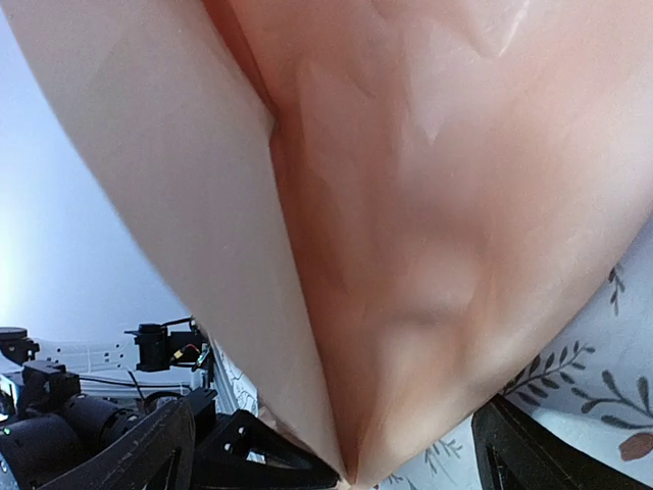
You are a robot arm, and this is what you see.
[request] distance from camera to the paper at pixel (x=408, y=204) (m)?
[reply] 0.123 m.
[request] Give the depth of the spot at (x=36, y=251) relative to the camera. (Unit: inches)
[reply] 24.4 in.
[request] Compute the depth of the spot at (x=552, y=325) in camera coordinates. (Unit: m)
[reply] 0.080 m.
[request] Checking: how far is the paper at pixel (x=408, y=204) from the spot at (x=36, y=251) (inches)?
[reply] 34.4 in.
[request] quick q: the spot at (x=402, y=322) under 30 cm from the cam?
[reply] Yes.
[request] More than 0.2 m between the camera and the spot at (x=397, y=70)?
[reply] No.
